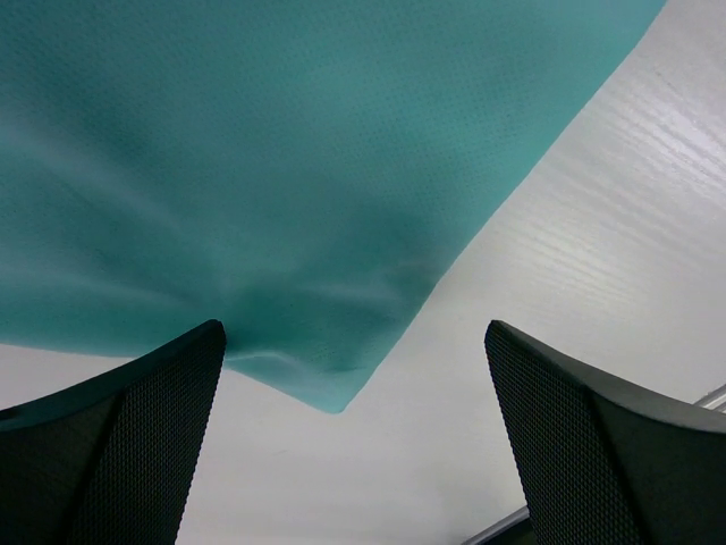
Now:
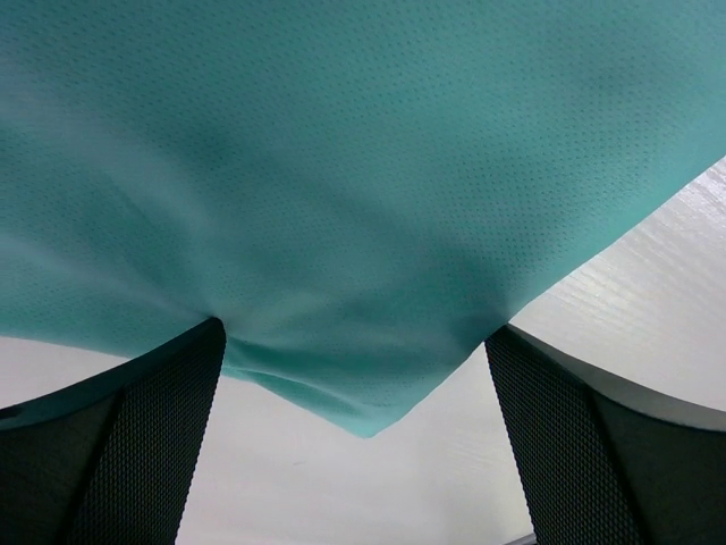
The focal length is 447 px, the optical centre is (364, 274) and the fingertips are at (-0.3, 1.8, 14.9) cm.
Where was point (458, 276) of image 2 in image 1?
[386, 229]
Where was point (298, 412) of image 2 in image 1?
[271, 394]
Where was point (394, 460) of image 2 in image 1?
[378, 441]
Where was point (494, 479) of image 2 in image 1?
[488, 458]
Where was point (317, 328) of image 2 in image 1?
[270, 294]
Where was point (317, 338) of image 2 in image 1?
[272, 305]
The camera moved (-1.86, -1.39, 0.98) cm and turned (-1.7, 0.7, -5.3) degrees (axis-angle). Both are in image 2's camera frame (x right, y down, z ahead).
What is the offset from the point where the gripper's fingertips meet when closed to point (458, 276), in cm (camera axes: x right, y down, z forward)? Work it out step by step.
Same point in image 1: (386, 229)
Lens distortion: small
Without the rotation = (386, 229) rotated by (1.7, -0.7, 5.3) degrees = (385, 218)
Parallax in x = 385 - 458 = -73 px
Pixels from centre = 385 - 364 = 21 px
Depth = (focal length × move right - pixels from centre × move ahead) / parallax = (447 × (-1.86) - 21 × 0.98) / (-73) = (-831.42 - 20.58) / (-73) = -852 / (-73) = 11.7 cm
Right of the camera = (x - centre x) × depth / focal length = (458 - 364) × 11.7 / 447 = 2.5 cm
Down from the camera = (y - centre y) × depth / focal length = (276 - 274) × 11.7 / 447 = 0.1 cm
From the fingertips = (right, down, depth) - fingertips = (2.5, 0.1, 11.7) - (-0.3, 1.8, 14.9) = (2.8, -1.7, -3.2) cm
Between the fingers? no
